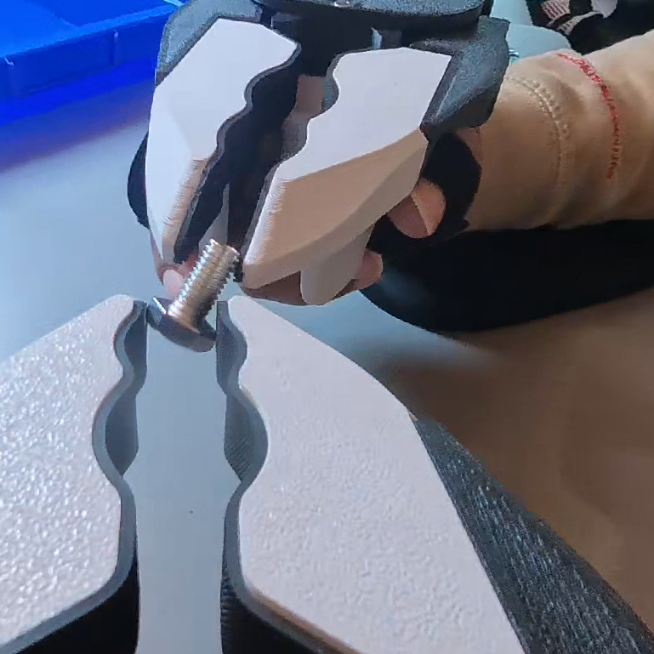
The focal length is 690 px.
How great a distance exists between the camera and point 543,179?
12.99 inches

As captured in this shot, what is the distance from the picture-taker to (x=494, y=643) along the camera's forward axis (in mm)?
70

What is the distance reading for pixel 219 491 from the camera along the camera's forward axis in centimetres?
24.4

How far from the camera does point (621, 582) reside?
0.839 ft

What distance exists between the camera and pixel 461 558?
7.9 centimetres

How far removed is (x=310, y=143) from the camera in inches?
6.11

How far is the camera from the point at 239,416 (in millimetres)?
98
